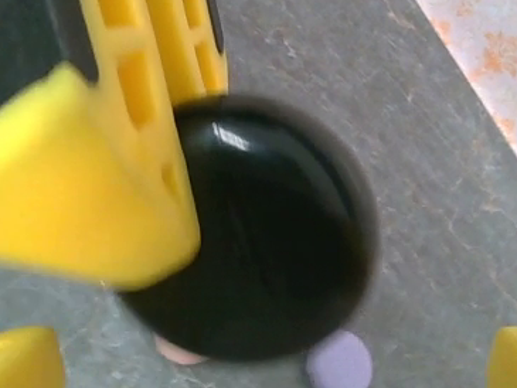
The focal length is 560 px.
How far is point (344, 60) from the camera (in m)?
0.574
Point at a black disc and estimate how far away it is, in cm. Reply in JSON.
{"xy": [276, 278], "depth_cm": 8.8}
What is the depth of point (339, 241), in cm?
8.9
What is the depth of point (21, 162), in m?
0.064
